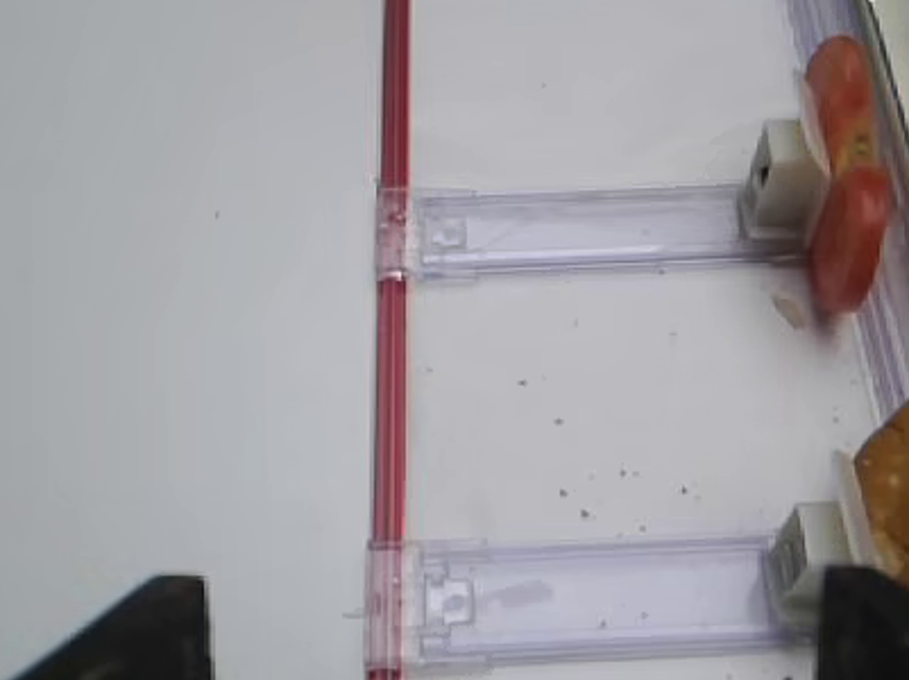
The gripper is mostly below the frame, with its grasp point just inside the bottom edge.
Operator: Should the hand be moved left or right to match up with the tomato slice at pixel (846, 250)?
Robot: Right
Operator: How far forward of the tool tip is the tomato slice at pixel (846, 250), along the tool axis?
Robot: 23.4 centimetres
